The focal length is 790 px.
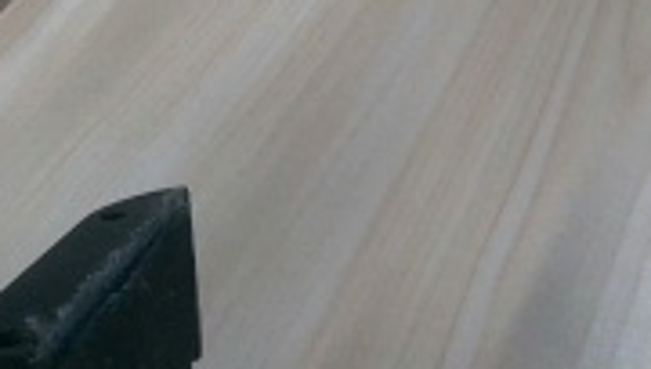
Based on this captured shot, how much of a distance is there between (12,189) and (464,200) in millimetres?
85

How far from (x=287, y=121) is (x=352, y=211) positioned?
2.4 cm

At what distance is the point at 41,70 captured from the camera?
166 millimetres

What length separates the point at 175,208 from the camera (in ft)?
0.298

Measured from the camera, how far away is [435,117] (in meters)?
0.163

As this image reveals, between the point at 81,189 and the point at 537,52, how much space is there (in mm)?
99

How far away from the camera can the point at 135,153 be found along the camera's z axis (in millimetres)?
158

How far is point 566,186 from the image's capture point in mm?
156

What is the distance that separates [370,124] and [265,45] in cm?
2.9

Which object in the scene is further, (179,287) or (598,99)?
(598,99)

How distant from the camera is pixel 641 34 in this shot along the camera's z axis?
0.573ft

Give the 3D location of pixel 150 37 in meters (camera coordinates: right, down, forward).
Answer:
(-0.036, -0.031, 0.171)

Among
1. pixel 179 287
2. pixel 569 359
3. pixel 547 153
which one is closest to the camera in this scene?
pixel 179 287

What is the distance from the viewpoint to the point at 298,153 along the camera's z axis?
6.25 inches

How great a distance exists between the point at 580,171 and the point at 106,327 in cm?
11.1

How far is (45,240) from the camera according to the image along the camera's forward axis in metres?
0.150

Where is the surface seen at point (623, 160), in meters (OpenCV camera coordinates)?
(0.063, -0.005, 0.159)

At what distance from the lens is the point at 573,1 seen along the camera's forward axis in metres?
0.179

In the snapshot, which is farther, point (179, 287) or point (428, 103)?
point (428, 103)

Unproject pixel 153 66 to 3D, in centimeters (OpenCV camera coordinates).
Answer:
(-3.5, -2.4, 16.8)

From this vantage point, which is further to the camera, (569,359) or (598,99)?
(598,99)

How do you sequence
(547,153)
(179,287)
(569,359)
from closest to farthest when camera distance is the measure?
(179,287)
(569,359)
(547,153)

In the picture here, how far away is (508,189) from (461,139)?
0.015 metres
